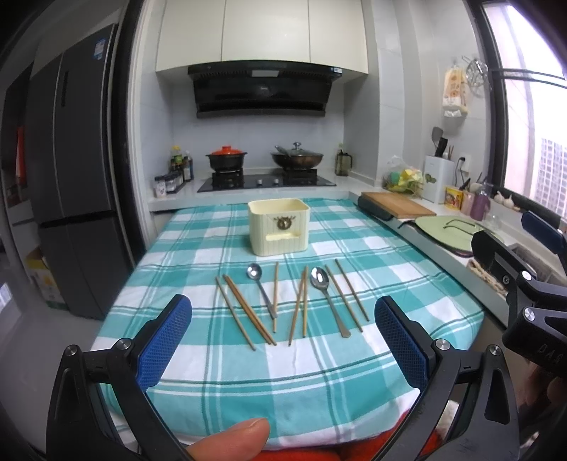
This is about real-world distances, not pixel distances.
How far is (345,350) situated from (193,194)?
962 mm

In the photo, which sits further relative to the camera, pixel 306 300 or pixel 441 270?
pixel 441 270

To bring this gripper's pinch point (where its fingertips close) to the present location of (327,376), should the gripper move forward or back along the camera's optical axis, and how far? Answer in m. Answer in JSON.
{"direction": "forward", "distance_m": 0.134}

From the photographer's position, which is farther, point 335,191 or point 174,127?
point 174,127

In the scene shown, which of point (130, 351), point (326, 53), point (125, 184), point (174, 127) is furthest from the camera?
point (174, 127)

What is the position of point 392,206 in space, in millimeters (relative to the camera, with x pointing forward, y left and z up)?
(762, -424, 110)

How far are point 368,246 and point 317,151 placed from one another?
1.089 metres

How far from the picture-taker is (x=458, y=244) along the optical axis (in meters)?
0.478

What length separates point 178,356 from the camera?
0.286m

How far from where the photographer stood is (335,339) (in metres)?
0.333

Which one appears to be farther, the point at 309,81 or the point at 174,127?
the point at 174,127

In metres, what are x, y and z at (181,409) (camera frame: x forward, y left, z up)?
(0.200, 0.134, -0.234)

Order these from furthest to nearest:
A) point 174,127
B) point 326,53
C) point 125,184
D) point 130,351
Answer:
point 174,127 → point 326,53 → point 125,184 → point 130,351

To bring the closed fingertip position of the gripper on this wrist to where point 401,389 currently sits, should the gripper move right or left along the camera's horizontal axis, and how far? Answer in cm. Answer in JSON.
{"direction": "right", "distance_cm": 17.4}

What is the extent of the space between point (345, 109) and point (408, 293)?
1.429 metres

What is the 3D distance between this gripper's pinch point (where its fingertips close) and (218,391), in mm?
228

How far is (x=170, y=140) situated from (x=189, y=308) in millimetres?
1473

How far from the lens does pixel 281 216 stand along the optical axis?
555 mm

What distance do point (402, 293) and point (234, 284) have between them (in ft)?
1.255

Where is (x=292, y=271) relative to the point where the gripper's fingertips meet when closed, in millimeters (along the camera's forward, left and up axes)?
(395, -27, -54)

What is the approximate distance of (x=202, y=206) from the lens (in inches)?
38.02

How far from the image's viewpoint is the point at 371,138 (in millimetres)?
1133

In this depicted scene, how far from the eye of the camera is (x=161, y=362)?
0.071 m

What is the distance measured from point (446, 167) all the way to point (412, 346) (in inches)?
45.61

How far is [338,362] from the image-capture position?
0.944 ft

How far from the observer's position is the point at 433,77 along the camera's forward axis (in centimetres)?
76.2

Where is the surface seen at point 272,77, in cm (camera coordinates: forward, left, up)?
(106.5, 5.4, 94.4)
